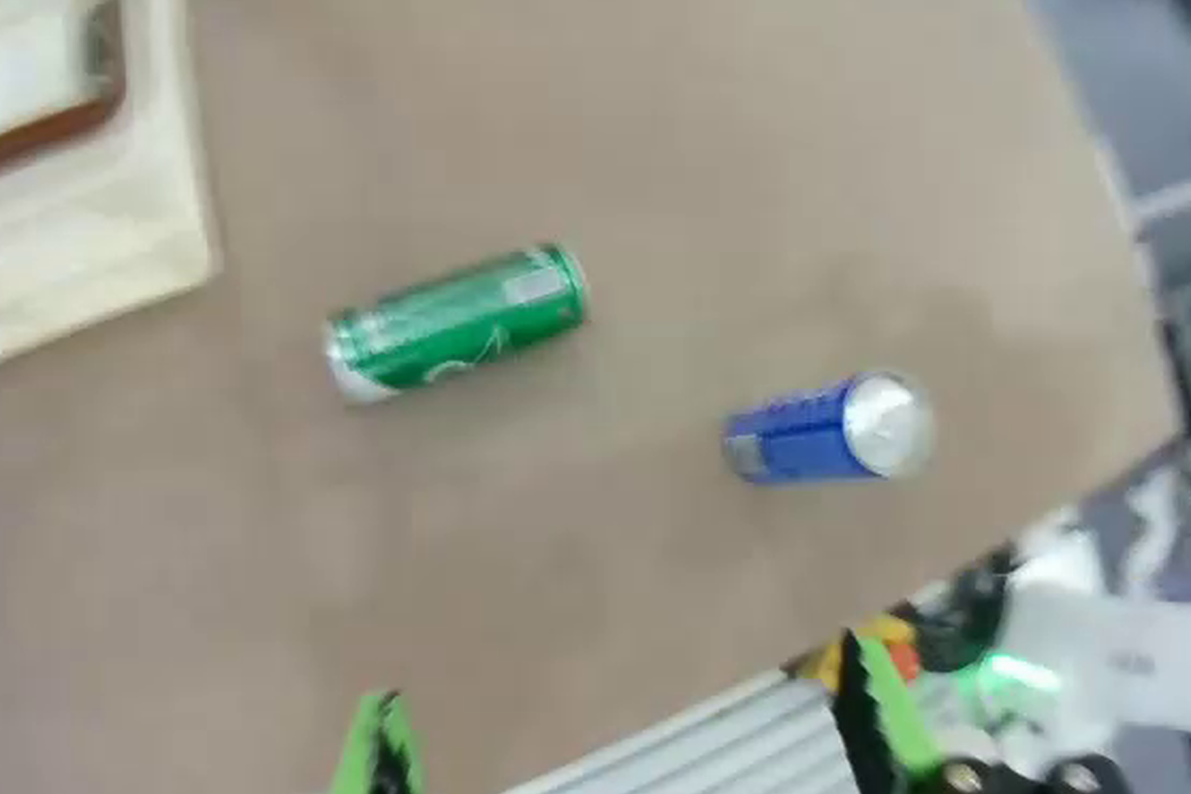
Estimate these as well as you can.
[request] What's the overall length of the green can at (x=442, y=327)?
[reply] It's 13.7 cm long.
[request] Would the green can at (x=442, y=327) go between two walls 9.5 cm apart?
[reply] yes
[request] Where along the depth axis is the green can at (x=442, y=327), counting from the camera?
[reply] Roughly 37.4 cm.
